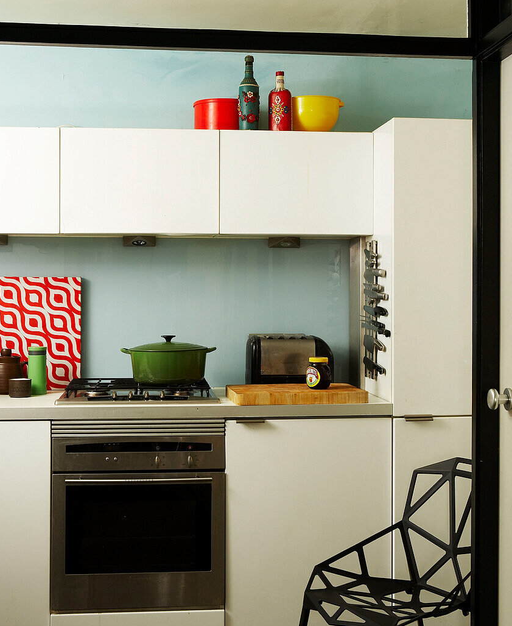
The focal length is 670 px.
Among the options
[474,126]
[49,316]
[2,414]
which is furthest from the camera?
[49,316]

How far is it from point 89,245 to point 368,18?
167 cm

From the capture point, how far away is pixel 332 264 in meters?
3.04

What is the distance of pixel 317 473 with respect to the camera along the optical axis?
2473 millimetres

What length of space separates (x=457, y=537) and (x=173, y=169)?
166cm

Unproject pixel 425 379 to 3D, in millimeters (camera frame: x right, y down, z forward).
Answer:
(634, 247, 2507)

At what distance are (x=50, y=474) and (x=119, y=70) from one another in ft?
5.68

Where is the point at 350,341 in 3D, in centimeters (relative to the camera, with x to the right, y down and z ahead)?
(43, 13, 303)

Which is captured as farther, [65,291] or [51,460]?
[65,291]

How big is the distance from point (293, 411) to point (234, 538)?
1.66ft

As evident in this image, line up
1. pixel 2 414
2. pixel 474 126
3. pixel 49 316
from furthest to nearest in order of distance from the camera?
pixel 49 316 > pixel 2 414 > pixel 474 126

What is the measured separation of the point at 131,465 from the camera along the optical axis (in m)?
2.41

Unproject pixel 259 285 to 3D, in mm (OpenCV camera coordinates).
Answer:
(17, -122, 3018)

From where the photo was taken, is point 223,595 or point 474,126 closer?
point 474,126

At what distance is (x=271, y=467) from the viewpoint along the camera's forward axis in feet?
8.07

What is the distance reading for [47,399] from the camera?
2.55 metres

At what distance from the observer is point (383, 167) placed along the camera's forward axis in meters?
2.59

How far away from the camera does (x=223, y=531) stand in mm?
2439

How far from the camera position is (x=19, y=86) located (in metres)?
2.89

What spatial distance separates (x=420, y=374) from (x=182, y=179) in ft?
3.88

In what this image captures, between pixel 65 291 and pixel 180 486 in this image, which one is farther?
pixel 65 291

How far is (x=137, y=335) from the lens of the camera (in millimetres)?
2971

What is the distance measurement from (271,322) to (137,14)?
1.62m
